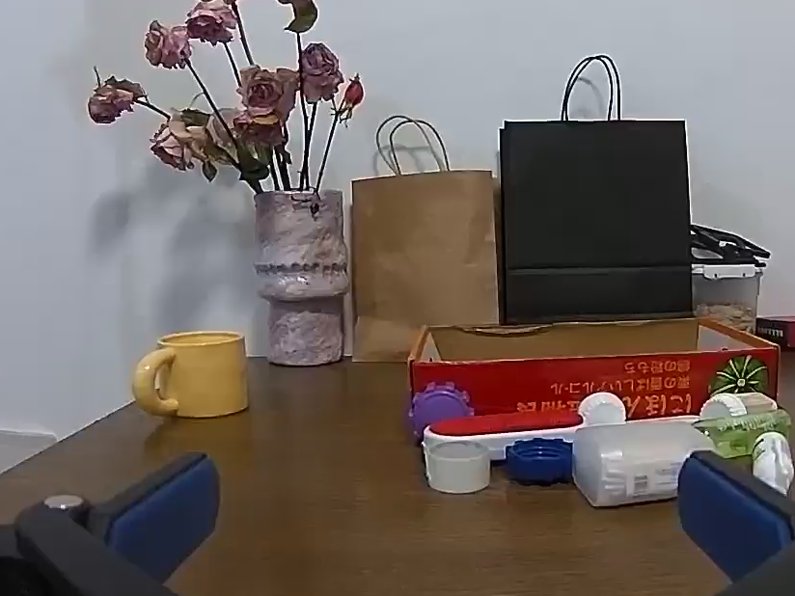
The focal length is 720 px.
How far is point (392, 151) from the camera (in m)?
1.060
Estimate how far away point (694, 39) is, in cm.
103.0
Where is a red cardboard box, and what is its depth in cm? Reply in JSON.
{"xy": [660, 365], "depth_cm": 59.8}
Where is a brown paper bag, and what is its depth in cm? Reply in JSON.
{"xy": [424, 230], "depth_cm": 101.0}
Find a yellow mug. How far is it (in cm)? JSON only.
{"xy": [200, 365], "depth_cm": 69.0}
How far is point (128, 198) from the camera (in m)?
1.087
